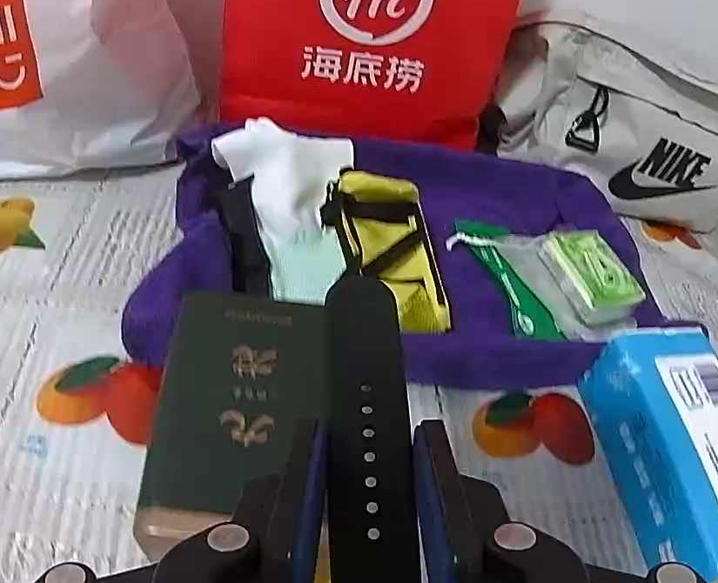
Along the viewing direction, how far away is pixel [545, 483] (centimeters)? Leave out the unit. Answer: 27.4
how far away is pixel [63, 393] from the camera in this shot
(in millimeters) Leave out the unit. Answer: 256
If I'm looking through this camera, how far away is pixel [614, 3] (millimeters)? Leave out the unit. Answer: 477
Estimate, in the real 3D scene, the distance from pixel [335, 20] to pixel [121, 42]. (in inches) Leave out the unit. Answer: 6.2
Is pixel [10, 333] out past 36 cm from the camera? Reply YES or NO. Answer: NO.
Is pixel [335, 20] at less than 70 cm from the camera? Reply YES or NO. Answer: YES.
